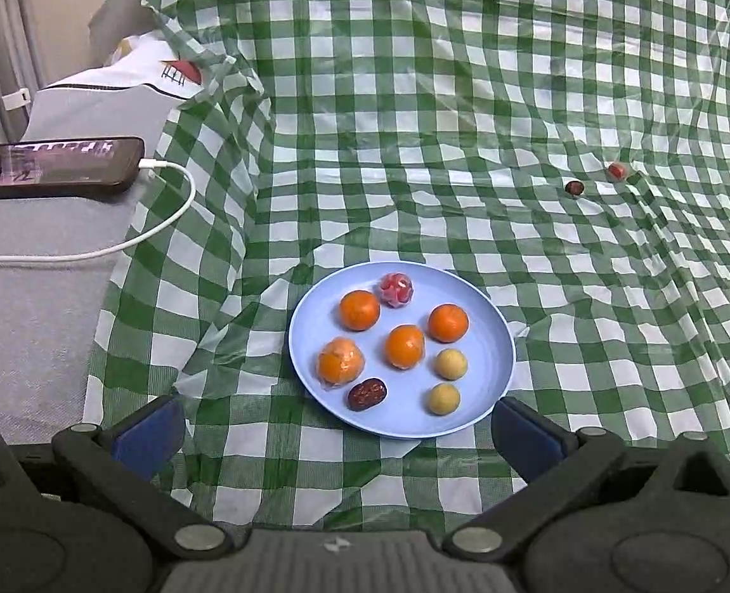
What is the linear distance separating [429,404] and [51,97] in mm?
494

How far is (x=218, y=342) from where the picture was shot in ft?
1.328

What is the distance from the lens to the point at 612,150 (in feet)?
2.305

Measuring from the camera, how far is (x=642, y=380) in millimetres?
415

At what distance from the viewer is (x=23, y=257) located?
0.242 metres

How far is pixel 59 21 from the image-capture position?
721 mm

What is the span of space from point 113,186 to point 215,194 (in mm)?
162

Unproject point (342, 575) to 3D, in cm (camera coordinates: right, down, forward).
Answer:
(-0.2, 3.6, 5.4)

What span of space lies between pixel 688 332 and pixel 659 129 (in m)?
0.455

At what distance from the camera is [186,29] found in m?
0.583

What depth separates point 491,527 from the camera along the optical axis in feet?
0.208

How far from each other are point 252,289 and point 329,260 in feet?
0.297

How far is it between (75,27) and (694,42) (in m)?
1.254

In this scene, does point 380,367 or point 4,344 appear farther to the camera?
point 380,367

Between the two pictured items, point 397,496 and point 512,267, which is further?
point 512,267

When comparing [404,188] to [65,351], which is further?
[404,188]

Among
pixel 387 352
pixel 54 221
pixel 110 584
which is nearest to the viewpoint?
pixel 110 584

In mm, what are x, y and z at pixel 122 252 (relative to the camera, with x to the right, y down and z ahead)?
(-176, -31, 310)

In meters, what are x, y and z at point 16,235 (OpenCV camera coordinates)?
(-0.245, -0.042, 0.264)

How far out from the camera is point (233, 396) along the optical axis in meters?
0.377

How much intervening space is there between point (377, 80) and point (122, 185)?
0.462 meters

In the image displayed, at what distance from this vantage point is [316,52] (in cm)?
62.4

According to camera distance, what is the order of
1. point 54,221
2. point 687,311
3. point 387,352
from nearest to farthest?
point 54,221
point 387,352
point 687,311
